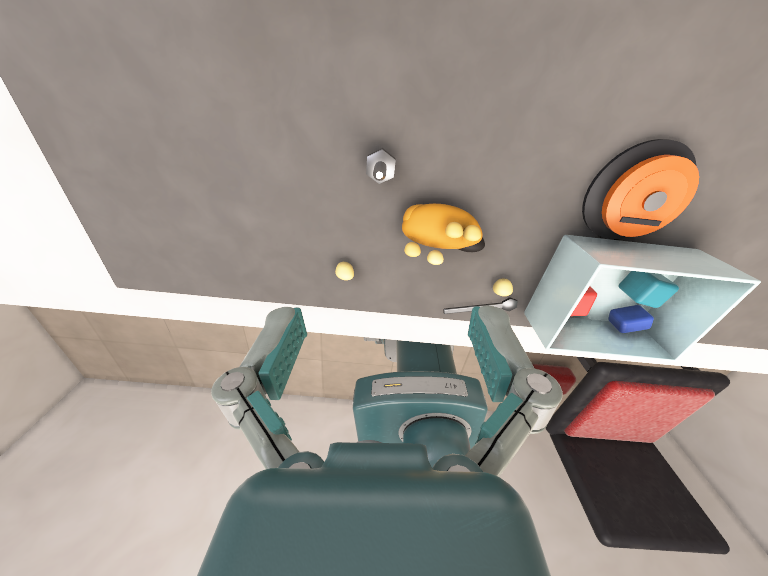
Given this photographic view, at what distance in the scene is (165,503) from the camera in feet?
4.681

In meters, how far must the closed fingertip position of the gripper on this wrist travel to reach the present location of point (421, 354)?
0.667

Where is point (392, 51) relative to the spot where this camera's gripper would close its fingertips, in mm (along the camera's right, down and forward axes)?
(9, -279, 194)

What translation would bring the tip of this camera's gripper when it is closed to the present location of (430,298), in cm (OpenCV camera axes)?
(8.4, 0.6, 39.3)

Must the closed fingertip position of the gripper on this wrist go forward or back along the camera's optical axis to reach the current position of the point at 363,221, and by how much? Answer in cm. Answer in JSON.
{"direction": "forward", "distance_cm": 31.0}

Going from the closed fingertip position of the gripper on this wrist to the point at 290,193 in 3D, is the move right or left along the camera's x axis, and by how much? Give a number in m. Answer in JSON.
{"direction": "left", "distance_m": 0.138}

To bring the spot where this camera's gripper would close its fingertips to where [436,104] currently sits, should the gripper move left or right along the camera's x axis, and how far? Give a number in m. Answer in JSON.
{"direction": "right", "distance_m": 0.063}

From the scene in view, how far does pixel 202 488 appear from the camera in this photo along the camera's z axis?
149.4 centimetres

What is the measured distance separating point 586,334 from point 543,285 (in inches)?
4.66

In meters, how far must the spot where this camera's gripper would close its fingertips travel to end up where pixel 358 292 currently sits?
0.392

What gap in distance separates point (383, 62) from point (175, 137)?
0.286 metres

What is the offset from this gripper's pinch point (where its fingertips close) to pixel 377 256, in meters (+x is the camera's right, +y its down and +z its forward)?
(-0.012, -0.066, 0.345)

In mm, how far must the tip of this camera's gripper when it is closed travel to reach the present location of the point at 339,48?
346

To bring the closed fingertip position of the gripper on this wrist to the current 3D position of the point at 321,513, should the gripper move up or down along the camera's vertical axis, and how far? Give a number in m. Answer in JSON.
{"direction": "down", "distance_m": 0.025}

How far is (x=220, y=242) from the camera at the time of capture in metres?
0.456

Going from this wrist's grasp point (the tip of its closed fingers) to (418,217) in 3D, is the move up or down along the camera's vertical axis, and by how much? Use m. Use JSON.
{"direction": "up", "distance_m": 0.112}

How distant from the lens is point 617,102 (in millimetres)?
336

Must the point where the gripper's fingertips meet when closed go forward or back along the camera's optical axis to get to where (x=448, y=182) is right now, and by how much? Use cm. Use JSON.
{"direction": "forward", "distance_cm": 27.4}

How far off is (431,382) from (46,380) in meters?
2.451

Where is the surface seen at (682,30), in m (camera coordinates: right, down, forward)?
(0.319, -0.275, 0.298)
